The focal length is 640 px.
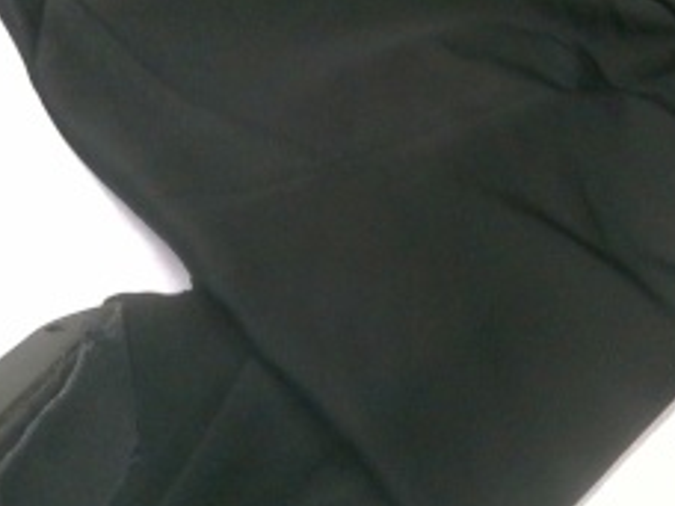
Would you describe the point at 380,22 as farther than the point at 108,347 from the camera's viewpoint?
Yes

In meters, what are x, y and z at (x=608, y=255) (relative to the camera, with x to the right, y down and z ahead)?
(0.074, 0.001, 0.173)

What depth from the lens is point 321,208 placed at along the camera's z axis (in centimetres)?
16.4

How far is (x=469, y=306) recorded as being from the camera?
0.504 feet

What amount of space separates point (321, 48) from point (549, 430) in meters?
0.13

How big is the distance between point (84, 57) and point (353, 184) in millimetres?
86

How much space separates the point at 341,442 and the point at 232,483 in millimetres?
22

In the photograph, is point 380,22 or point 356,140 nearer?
point 356,140

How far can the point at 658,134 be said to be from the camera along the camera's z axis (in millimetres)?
204

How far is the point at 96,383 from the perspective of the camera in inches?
3.20

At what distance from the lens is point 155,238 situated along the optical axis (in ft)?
0.52

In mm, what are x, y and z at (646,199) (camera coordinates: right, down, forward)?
(91, -15, 188)

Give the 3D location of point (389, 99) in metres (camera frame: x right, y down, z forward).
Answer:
(0.016, -0.046, 0.196)

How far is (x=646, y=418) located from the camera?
0.486ft

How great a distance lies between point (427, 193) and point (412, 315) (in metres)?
0.04

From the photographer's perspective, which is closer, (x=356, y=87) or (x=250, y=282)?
(x=250, y=282)

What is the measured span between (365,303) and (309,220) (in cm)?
2.8

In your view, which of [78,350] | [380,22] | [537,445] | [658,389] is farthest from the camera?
[380,22]

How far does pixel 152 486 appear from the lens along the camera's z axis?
11.1cm

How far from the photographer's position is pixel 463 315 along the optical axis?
0.15 metres

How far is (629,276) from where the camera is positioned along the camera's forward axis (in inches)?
6.76

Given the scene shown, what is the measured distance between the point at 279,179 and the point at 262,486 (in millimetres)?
82

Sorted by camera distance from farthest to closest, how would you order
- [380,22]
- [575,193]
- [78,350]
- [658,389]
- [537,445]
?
1. [380,22]
2. [575,193]
3. [658,389]
4. [537,445]
5. [78,350]
